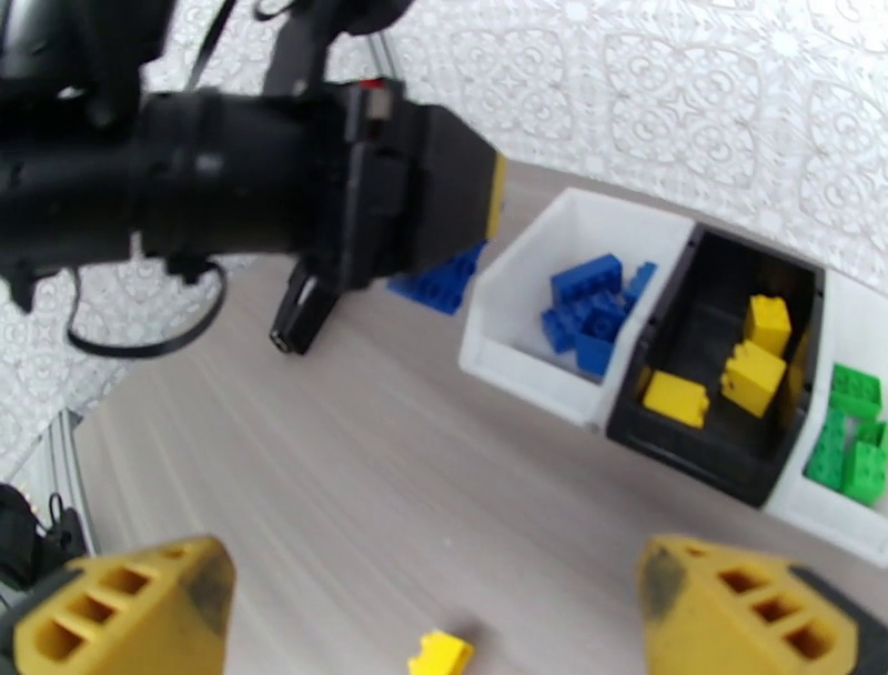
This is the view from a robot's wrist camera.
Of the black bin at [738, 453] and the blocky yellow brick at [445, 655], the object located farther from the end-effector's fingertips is the black bin.
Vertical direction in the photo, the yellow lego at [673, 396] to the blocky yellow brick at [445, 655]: down.
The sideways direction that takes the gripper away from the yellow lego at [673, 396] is left.
